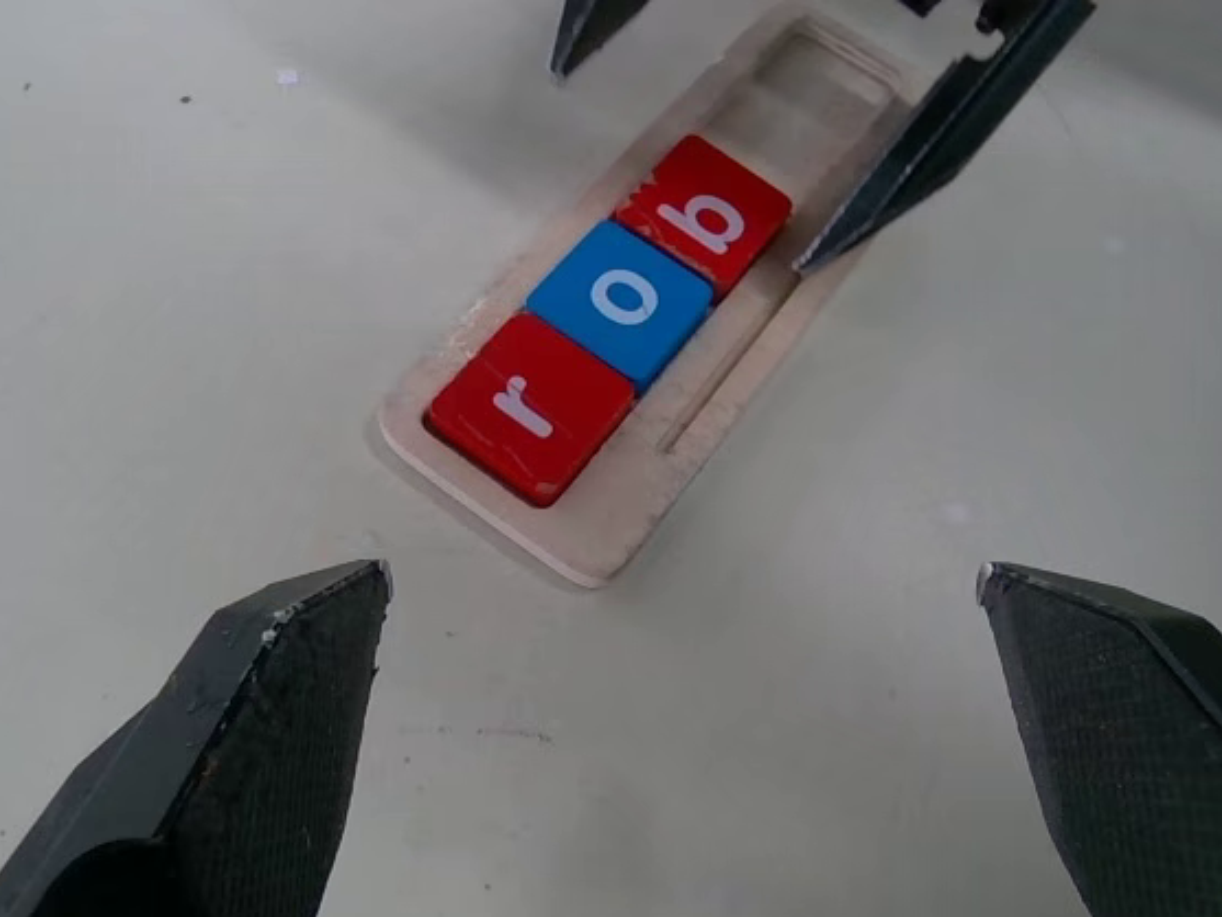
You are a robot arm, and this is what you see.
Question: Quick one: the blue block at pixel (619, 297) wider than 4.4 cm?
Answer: No.

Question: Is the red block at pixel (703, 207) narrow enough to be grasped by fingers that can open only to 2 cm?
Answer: No.

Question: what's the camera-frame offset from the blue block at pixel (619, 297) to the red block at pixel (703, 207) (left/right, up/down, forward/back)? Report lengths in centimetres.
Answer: 1.9 cm right, 2.4 cm up, 1.1 cm forward.

